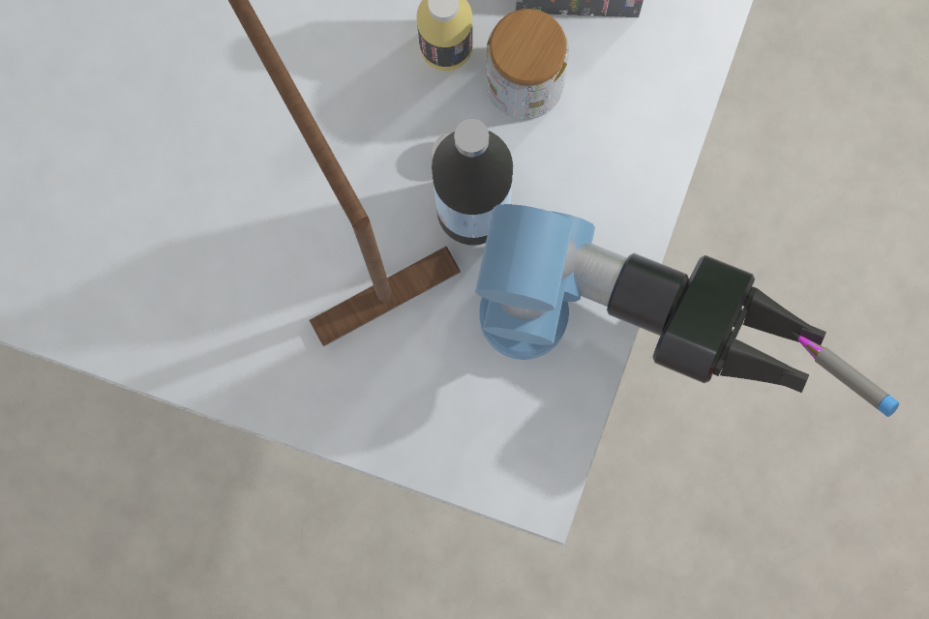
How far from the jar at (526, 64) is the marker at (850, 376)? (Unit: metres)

0.43

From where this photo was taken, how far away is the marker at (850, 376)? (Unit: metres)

1.68

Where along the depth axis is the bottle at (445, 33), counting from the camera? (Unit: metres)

1.74

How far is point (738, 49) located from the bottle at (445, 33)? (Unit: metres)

0.92

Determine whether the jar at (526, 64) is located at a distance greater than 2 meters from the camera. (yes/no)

No.

